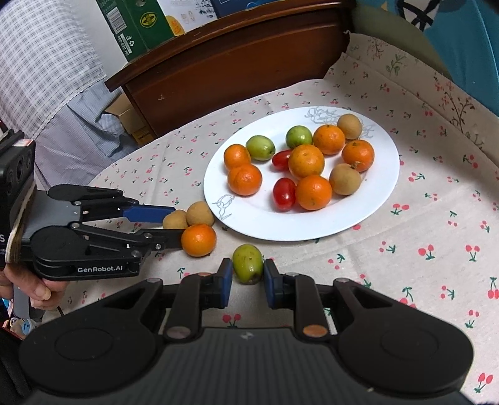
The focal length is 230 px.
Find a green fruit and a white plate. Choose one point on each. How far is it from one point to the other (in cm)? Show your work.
Green fruit: pixel (247, 263), depth ≈ 14.5 cm
White plate: pixel (374, 199), depth ≈ 16.5 cm
Difference in the image plane ≈ 10.9 cm
Depth difference = 16.5 - 14.5 = 2.0 cm
Total distance = √(difference in the image plane² + depth difference²) = √(10.9² + 2.0²) = 11.1 cm
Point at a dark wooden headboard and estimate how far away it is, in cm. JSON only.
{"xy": [234, 62], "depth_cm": 35.5}
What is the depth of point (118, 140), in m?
0.60
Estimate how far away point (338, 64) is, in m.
0.32
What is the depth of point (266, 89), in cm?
39.4
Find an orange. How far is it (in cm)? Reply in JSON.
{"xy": [198, 240], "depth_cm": 18.7}
